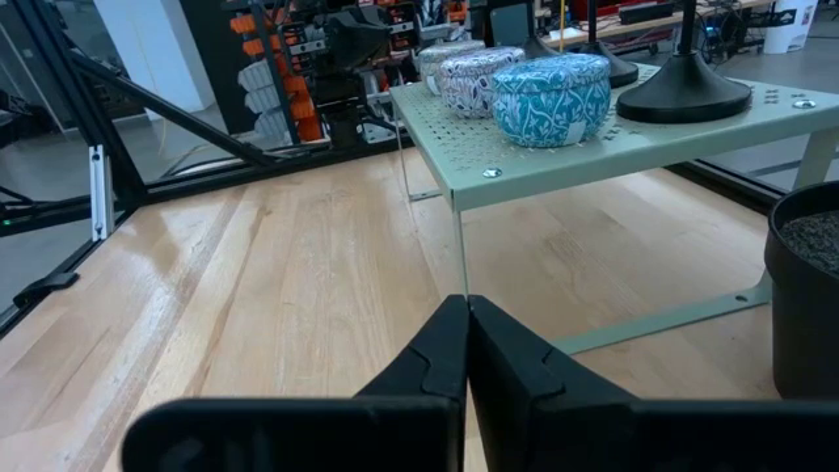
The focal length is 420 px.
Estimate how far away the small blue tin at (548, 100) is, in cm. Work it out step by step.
True span ≈ 5.7 cm
Opposite edges: (496, 100), (608, 100)
Span in the image = 608 - 496 = 112 px
Depth = focal length * true span / span in the image = 420 * 5.7 / 112 = 21.4 cm
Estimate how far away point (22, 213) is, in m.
0.69
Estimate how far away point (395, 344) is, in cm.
31.2
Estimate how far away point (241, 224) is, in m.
0.56
